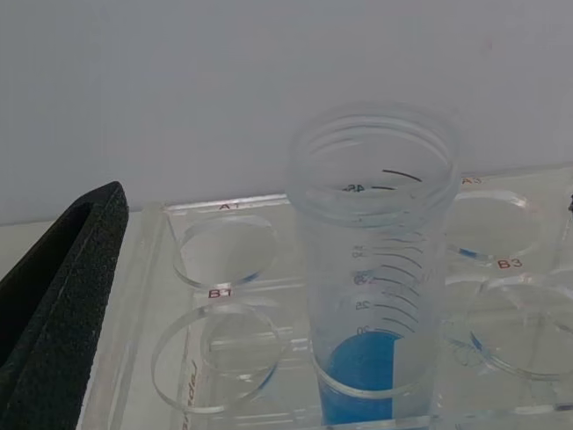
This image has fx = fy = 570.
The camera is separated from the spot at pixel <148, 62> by 25.9 cm.
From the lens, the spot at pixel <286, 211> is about 28.4 cm away.
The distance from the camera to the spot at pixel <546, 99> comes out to 27.1 cm.
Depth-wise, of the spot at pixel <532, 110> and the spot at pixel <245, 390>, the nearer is the spot at pixel <245, 390>.
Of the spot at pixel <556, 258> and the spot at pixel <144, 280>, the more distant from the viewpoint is the spot at pixel <144, 280>.
